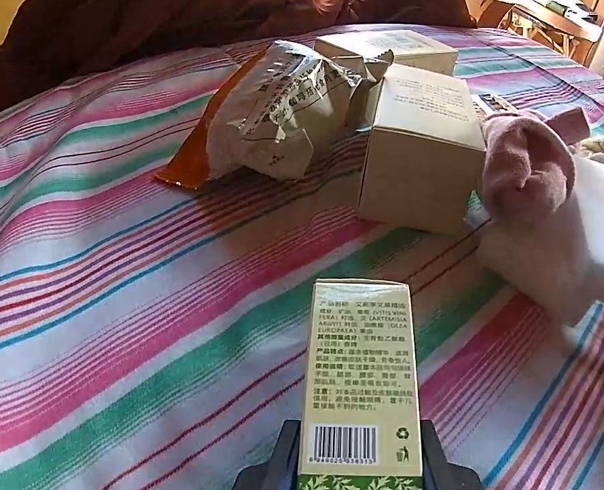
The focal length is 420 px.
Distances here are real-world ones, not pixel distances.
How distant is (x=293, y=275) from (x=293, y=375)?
1.82 inches

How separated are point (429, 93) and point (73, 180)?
195 millimetres

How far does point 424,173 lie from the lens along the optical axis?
0.584 ft

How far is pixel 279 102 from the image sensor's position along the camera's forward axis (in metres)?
0.182

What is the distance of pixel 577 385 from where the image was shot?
0.445ft

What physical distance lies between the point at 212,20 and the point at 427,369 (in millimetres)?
348

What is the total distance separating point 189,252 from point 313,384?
9.9 cm

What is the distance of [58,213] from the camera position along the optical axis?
18.7cm

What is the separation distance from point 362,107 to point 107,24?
0.835 ft

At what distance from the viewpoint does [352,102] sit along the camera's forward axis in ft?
0.707

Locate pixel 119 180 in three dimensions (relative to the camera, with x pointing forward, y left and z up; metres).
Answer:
(0.215, 0.101, 0.038)

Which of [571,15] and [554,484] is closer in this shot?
[554,484]

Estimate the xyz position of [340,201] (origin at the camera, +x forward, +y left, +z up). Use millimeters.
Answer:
(210, -19, 22)

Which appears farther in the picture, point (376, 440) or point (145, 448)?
point (145, 448)

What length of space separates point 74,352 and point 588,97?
1.831ft

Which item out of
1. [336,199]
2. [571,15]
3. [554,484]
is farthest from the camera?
[571,15]

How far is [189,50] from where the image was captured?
1.166 feet

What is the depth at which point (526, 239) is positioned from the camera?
164 millimetres

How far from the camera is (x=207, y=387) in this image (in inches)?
5.24

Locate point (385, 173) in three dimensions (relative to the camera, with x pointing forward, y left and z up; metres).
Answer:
(0.182, -0.036, 0.033)

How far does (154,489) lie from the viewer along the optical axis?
0.347 ft

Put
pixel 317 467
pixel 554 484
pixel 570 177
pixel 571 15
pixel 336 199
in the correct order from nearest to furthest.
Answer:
pixel 317 467, pixel 554 484, pixel 570 177, pixel 336 199, pixel 571 15
